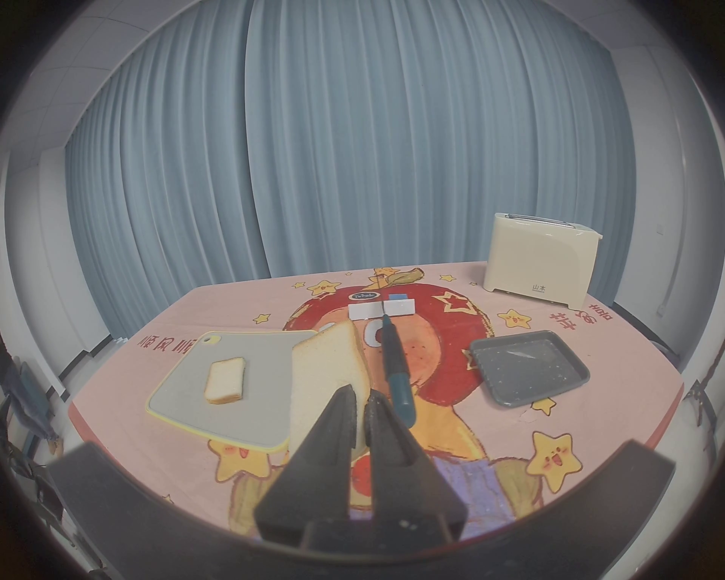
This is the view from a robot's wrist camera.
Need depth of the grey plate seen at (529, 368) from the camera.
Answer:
20 centimeters
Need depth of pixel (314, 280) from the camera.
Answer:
52 centimeters
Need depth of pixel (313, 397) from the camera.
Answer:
10 centimeters
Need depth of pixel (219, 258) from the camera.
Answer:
107 centimeters
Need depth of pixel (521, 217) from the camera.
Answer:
33 centimeters
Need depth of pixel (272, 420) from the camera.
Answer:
18 centimeters
